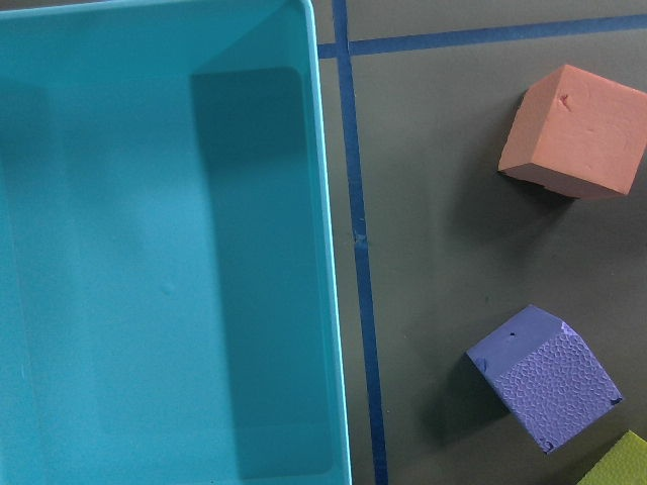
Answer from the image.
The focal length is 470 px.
[request] Quick one: depth of the surface at (350, 153)?
[reply] Around 33.8 centimeters.
[request] Does the gap between the lens and the surface at (523, 107) exceed 53 centimeters?
[reply] Nope.
[request] Estimate how far from the lens the surface at (445, 261) is.
[reply] 34.5 centimeters.
[request] The surface at (92, 160) — depth?
[reply] About 33.8 centimeters.
[request] Find the distance between the surface at (290, 156) and the camera.
[reply] About 33.8 centimeters from the camera.
[request] Give me the direct distance from the surface at (494, 208) to the surface at (428, 363).
[reply] Approximately 12.4 centimeters.
[request] From this vantage point, how far off is the surface at (494, 208)?
[reply] The depth is 34.2 centimeters.
[request] How far does the camera sit from the surface at (428, 363)?
[reply] 35.2 centimeters from the camera.
